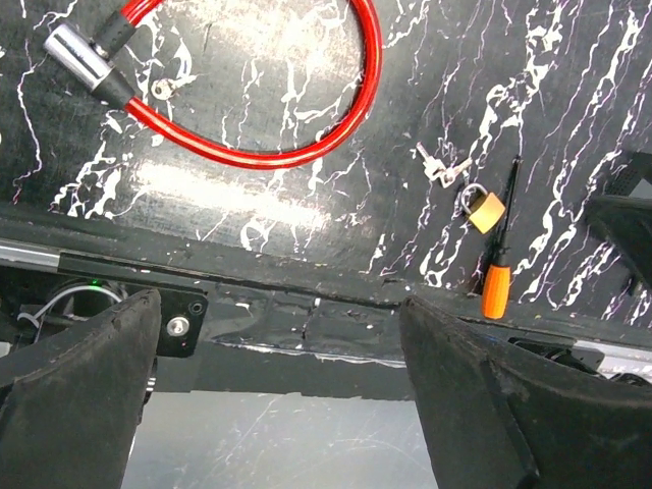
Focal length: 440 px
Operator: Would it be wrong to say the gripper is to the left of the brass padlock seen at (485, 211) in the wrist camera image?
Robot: No.
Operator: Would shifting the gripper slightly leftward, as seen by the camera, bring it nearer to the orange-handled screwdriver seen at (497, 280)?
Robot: No.
